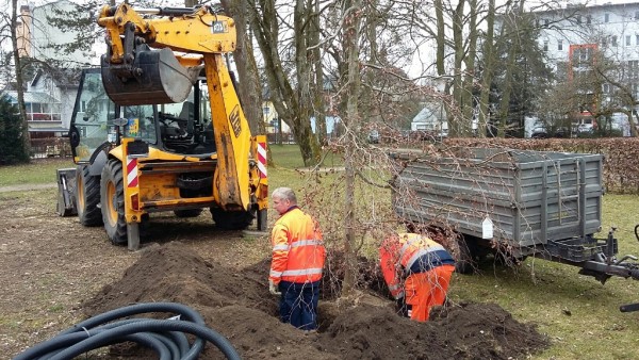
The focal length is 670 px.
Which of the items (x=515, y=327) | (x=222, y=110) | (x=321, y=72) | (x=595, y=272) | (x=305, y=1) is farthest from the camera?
(x=305, y=1)

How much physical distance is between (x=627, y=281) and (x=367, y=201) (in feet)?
13.1

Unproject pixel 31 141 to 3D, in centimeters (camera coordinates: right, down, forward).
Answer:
(-1587, -214, 3694)

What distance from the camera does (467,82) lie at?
5.94 m

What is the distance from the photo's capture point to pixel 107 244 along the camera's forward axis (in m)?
10.2

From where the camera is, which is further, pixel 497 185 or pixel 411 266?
pixel 497 185

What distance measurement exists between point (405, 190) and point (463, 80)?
51.9 inches

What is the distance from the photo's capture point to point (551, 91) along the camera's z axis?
37.4 m

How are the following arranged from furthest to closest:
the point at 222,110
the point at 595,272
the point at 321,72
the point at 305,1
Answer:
the point at 305,1 → the point at 222,110 → the point at 321,72 → the point at 595,272

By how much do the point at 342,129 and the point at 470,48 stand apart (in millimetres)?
21685

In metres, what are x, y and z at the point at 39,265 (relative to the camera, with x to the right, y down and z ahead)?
(-3.70, 1.13, 8.88)

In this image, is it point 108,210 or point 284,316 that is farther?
point 108,210

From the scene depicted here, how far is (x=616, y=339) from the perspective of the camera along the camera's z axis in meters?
5.81

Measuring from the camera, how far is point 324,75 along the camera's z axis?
26.5ft

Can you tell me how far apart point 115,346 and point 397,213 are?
8.49 ft

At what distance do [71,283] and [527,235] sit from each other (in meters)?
5.17

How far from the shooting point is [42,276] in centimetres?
824

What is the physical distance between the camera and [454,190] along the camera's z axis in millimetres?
7723

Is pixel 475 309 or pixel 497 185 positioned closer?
pixel 475 309

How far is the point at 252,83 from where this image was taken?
2102 centimetres

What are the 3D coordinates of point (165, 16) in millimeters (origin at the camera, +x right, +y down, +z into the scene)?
(-2150, -2284, 9367)

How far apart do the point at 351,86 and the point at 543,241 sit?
111 inches

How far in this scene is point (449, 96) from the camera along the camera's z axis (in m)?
5.77
